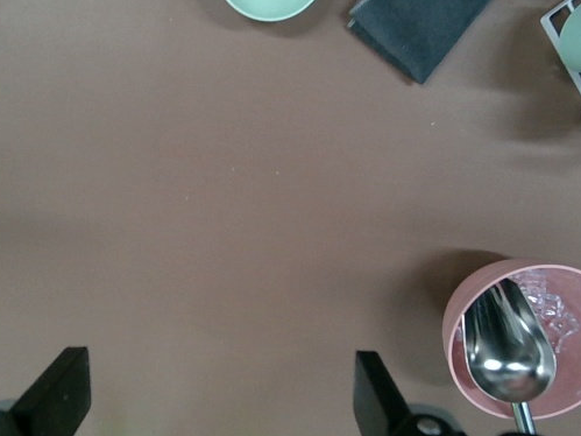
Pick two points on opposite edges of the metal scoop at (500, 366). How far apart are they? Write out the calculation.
Physical span ≈ 9.5 cm
Edge pixels: (474, 381), (547, 340)
Span in pixels = √((547 − 474)² + (381 − 340)²) = 84 px
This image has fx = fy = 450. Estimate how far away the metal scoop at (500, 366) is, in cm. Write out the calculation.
Depth = focal length × physical span / span in pixels = 450 × 9.5 / 84 = 50.9 cm
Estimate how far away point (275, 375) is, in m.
0.61
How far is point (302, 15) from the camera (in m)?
0.51
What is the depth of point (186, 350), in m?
0.60
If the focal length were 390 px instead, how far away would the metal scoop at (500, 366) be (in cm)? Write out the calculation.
Depth = focal length × physical span / span in pixels = 390 × 9.5 / 84 = 44.1 cm
